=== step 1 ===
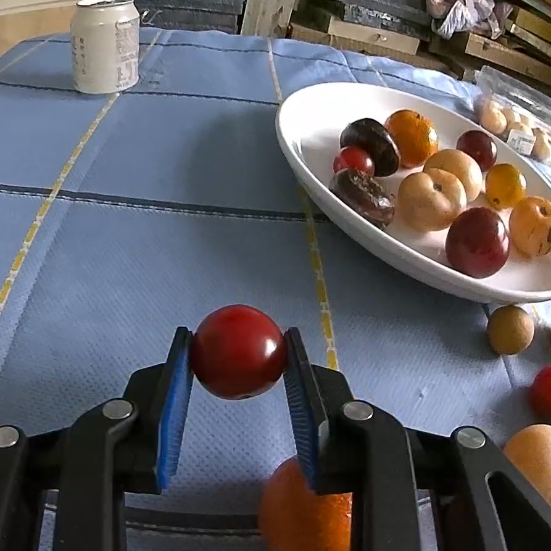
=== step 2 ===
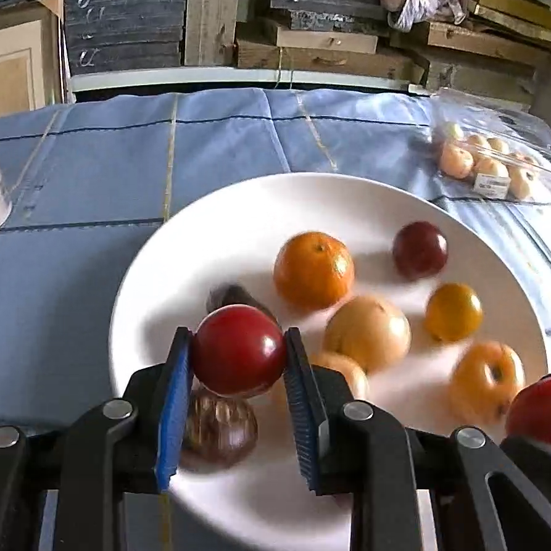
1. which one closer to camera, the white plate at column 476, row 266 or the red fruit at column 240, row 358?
The red fruit.
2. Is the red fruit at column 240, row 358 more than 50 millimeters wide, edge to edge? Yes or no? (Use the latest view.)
No.
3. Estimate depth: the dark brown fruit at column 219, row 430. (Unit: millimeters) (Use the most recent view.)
Approximately 143 millimeters.
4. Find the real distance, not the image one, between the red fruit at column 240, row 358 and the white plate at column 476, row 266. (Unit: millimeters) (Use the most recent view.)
Approximately 209 millimeters.
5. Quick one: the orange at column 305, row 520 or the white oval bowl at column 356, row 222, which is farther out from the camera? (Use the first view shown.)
The white oval bowl.
